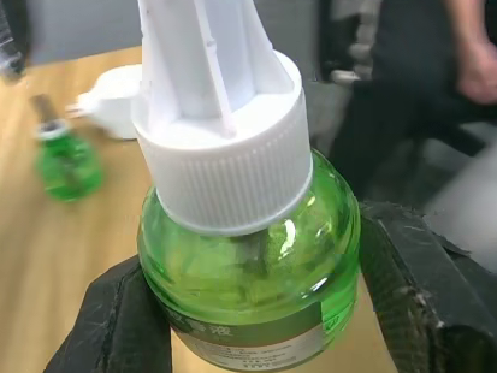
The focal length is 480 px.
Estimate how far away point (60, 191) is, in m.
0.343
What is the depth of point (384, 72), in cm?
94.3
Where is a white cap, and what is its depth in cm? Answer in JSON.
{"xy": [220, 116], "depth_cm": 6.5}
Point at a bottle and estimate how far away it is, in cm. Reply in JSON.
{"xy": [249, 230], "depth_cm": 7.1}
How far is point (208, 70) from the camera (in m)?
0.064
